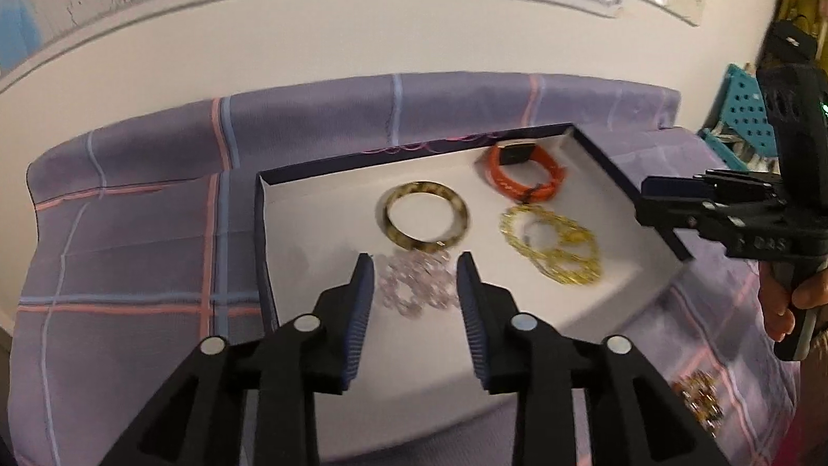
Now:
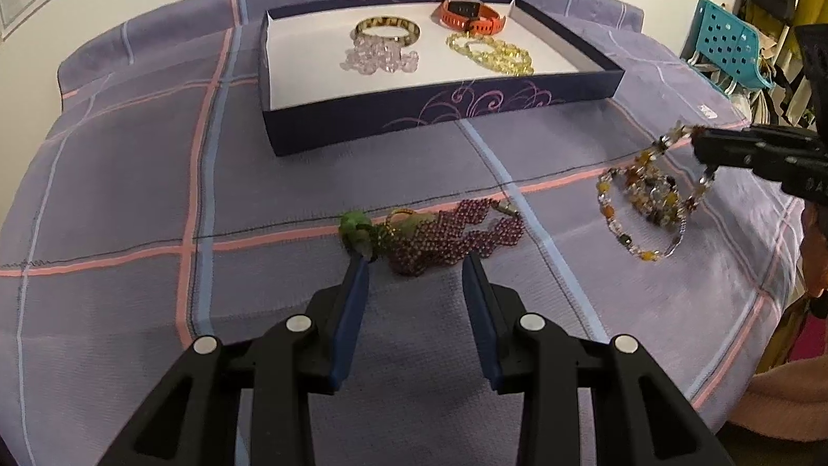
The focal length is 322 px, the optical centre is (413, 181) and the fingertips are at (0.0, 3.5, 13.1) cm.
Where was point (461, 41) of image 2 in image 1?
[518, 225]
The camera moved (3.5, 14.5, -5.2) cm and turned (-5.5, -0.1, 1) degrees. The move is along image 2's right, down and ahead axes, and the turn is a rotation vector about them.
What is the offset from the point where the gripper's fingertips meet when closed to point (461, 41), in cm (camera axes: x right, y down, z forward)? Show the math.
Same point in image 1: (518, 225)
Lens distortion: too large to triangulate
Estimated depth ≈ 29.0 cm
Right of the camera ≈ 4.6 cm
Down from the camera ≈ -13.6 cm
From the fingertips = (right, down, depth) − fingertips = (4.6, -13.6, 29.0) − (0.0, 3.5, 13.1) = (4.6, -17.1, 15.9) cm
Between the fingers? no
